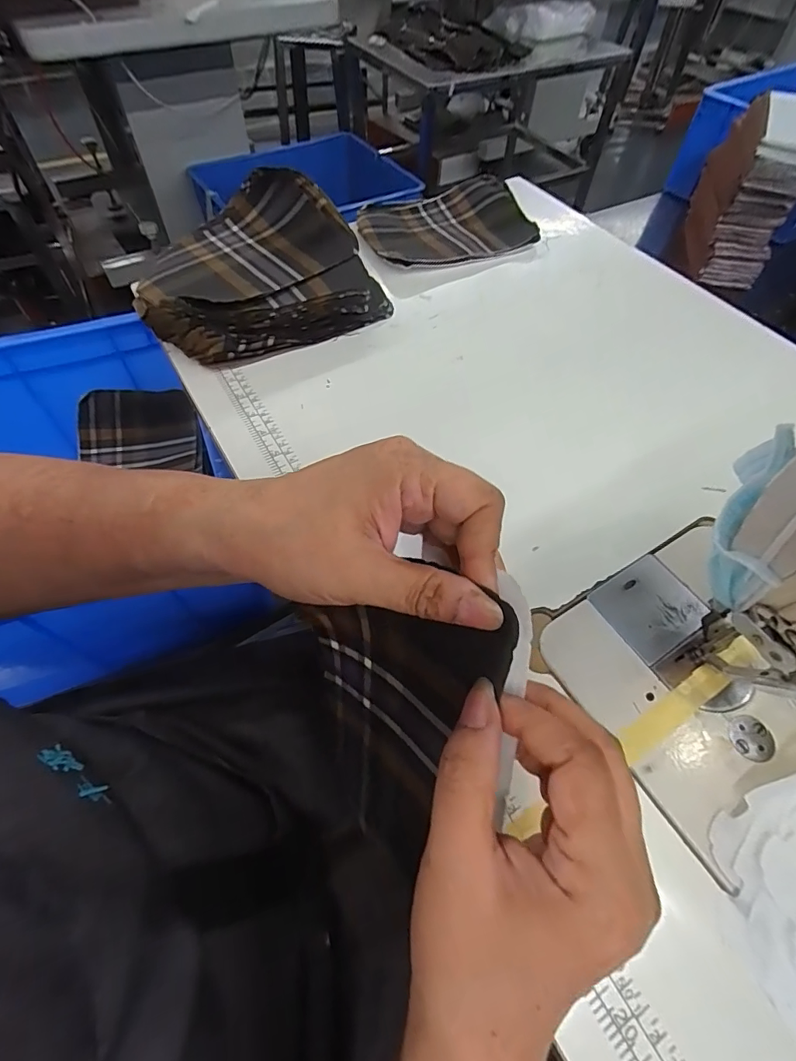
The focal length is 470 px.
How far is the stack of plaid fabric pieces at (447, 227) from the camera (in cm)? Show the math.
Edge pixels: (369, 247), (520, 207)
Actual span ≈ 18.3 cm
Span in the image = sqrt((520 - 369)^2 + (247 - 207)^2) = 156 px
Depth = focal length * actual span / span in the image = 470 * 18.3 / 156 = 55.1 cm
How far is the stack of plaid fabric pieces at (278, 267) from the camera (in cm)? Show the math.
Edge pixels: (154, 334), (350, 228)
Actual span ≈ 21.4 cm
Span in the image = sqrt((350 - 154)^2 + (334 - 228)^2) = 223 px
Depth = focal length * actual span / span in the image = 470 * 21.4 / 223 = 45.1 cm
